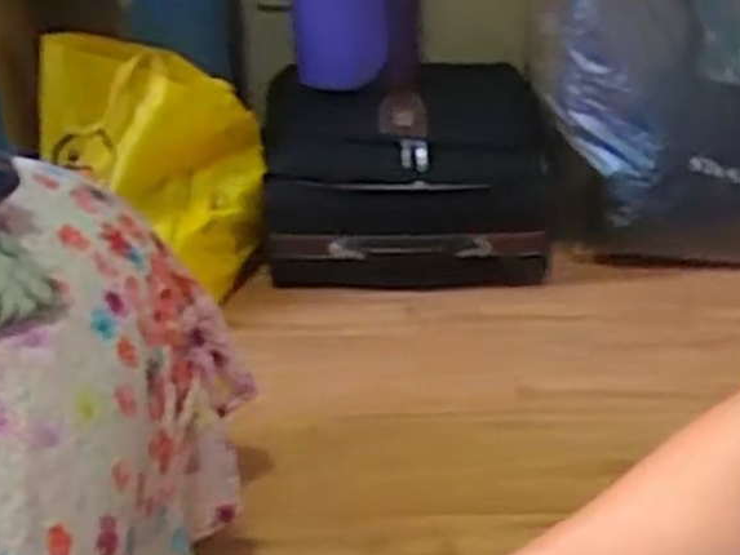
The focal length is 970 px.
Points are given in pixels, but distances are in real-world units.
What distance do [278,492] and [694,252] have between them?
0.79 meters

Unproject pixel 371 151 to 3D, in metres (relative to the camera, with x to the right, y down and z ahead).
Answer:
(0.003, -0.184, 1.424)

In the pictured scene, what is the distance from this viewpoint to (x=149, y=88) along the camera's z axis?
4.525ft

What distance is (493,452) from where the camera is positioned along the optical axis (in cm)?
123.1

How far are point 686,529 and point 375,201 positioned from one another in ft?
3.34

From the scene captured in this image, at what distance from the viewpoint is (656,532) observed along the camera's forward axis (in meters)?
0.47

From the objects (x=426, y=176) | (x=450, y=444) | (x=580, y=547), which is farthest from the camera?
(x=426, y=176)

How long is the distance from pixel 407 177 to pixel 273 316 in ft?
0.94

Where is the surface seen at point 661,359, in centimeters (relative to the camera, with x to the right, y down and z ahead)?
(42.3, 11.9, 137.3)

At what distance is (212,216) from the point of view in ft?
4.66

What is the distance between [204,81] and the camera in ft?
4.57

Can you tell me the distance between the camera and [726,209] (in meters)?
1.47

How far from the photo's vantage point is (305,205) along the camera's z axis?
1.45 metres

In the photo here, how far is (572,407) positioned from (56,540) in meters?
0.84

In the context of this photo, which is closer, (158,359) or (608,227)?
(158,359)

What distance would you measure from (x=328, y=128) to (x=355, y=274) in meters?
0.22

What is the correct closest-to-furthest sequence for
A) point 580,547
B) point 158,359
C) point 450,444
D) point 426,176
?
1. point 580,547
2. point 158,359
3. point 450,444
4. point 426,176

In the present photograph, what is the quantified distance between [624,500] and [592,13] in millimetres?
1108

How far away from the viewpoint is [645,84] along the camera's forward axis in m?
1.45

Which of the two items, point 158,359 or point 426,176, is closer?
point 158,359

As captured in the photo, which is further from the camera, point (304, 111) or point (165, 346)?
point (304, 111)

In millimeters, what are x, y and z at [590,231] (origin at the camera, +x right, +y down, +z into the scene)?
(350, -72, 1513)

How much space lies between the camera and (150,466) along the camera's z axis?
77.2cm
